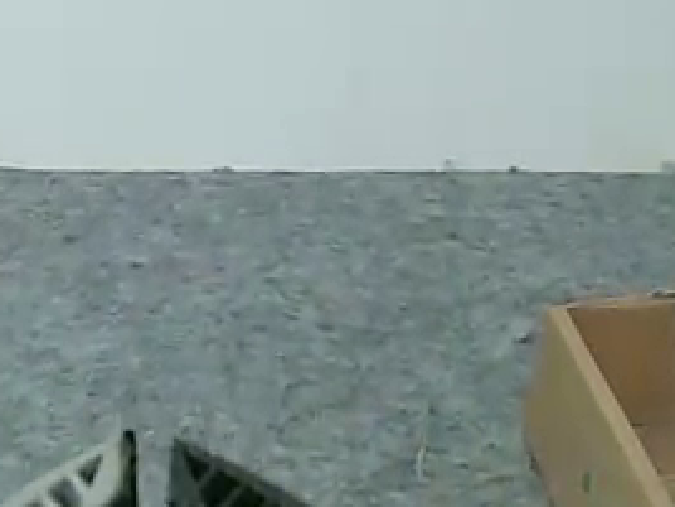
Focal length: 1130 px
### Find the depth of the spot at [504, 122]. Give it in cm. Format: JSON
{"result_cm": 62.1}

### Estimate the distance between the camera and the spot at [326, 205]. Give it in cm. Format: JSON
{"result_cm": 56.1}

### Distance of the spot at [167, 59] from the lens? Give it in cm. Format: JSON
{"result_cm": 59.3}

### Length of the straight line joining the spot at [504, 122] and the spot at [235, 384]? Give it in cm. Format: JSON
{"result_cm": 23.8}

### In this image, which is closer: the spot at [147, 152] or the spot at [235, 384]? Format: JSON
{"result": "spot at [235, 384]"}

